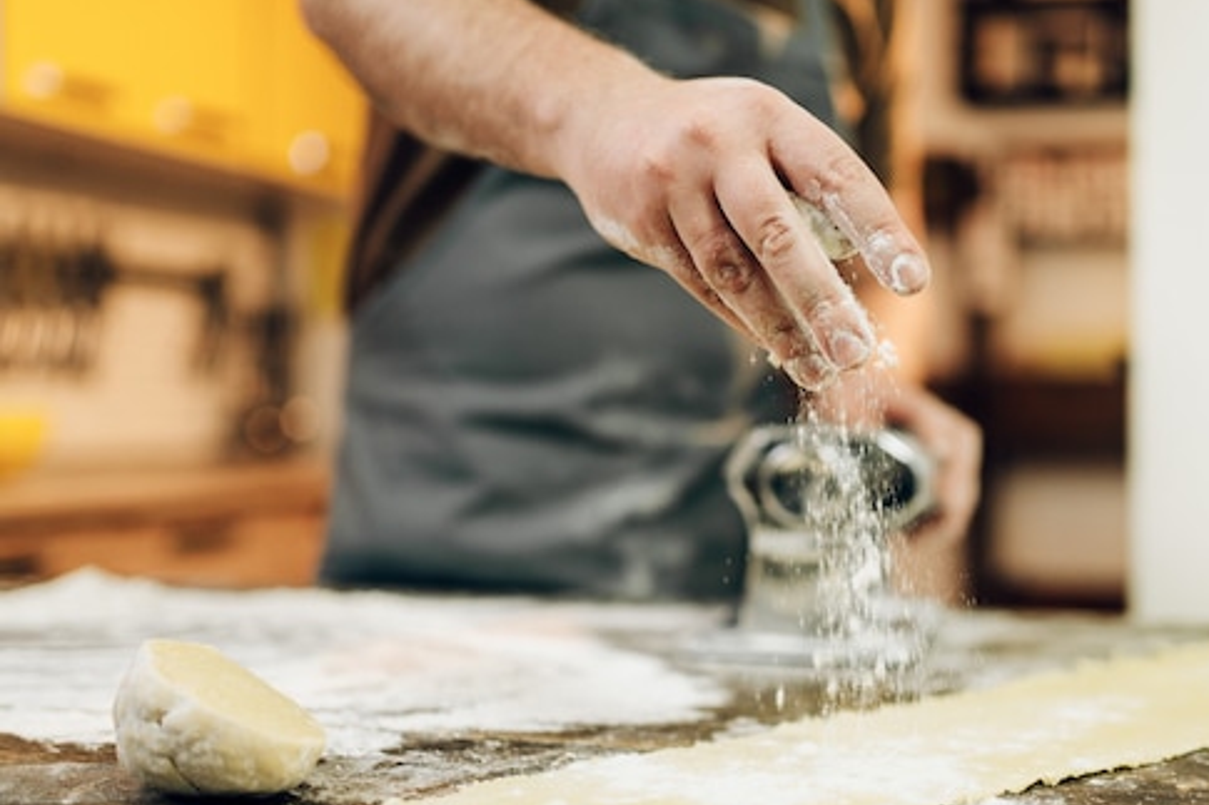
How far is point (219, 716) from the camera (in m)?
0.69
